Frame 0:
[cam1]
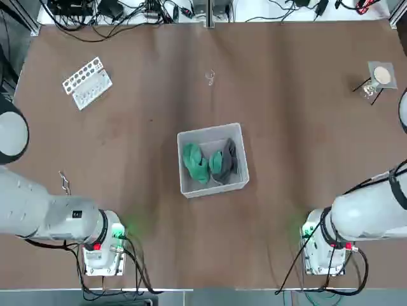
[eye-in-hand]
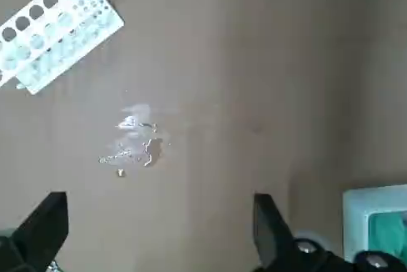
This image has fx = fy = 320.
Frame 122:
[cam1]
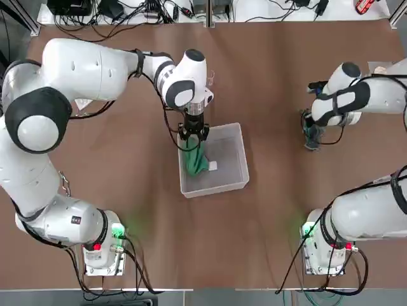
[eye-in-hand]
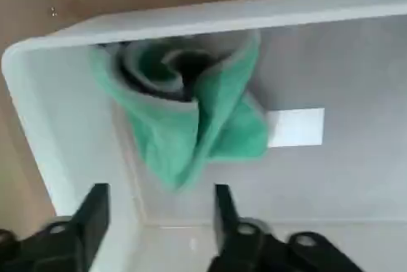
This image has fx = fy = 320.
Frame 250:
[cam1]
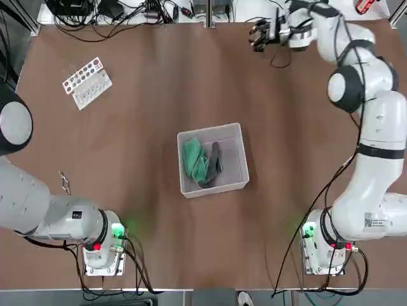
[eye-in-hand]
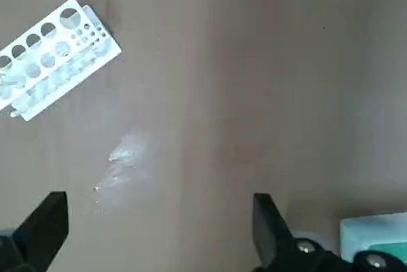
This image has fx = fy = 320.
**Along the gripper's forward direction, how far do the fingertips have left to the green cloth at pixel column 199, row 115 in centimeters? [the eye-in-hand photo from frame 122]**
8.1

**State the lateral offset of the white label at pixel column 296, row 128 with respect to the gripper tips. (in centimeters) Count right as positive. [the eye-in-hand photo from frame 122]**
10.5

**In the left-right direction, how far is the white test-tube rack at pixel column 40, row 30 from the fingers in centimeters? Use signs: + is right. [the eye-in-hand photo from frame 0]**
-21.0

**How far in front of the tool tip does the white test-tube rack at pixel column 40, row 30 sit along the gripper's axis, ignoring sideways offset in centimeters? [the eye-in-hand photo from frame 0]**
34.8

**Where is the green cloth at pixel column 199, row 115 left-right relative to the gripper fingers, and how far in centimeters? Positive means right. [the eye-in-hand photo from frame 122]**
2.1

